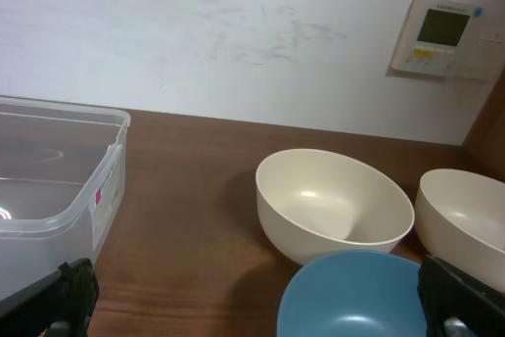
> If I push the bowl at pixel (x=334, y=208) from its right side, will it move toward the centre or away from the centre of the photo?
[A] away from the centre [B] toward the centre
B
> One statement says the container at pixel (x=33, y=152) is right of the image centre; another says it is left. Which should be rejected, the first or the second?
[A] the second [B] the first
B
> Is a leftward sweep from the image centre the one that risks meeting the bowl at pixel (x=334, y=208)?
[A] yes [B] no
B
